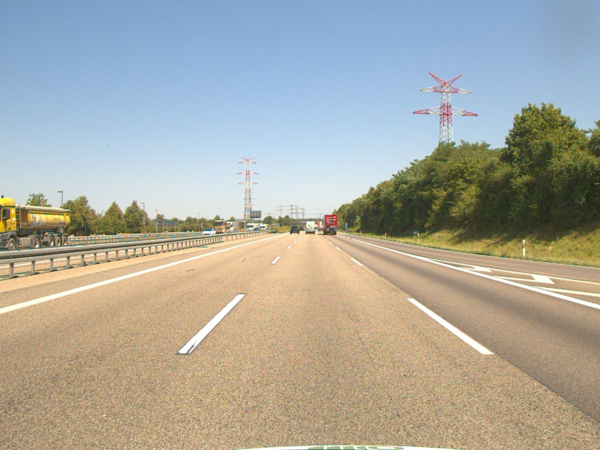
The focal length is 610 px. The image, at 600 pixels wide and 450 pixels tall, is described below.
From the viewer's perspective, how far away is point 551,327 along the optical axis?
31.6 ft

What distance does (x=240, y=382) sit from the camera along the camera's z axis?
606cm

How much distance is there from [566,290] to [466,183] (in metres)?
52.1

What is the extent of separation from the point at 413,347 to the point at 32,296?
8.81 metres

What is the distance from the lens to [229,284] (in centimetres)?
1633

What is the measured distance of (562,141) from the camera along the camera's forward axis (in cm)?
4209

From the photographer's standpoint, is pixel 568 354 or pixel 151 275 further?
pixel 151 275

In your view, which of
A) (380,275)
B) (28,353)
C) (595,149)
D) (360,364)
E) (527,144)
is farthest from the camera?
(527,144)

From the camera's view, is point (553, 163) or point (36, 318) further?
point (553, 163)

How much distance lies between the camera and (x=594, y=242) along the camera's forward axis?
34140mm

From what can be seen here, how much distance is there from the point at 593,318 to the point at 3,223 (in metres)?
40.5

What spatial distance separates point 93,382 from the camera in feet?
19.8

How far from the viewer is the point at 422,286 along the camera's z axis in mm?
16289

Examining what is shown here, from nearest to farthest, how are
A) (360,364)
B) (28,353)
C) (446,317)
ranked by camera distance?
(360,364) < (28,353) < (446,317)

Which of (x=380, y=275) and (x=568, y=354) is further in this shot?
(x=380, y=275)

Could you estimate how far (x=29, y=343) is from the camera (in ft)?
26.2

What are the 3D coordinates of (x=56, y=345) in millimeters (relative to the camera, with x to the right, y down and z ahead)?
(-3059, 1448, 7738)

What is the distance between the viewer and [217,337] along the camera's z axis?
847 cm

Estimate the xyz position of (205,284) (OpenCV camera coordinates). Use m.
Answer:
(-2.47, 1.50, 16.02)

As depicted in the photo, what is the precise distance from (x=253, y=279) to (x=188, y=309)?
21.4 ft

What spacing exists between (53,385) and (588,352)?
20.5 ft

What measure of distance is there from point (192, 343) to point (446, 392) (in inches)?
154

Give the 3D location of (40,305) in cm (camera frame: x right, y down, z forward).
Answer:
(-482, 143, 1146)
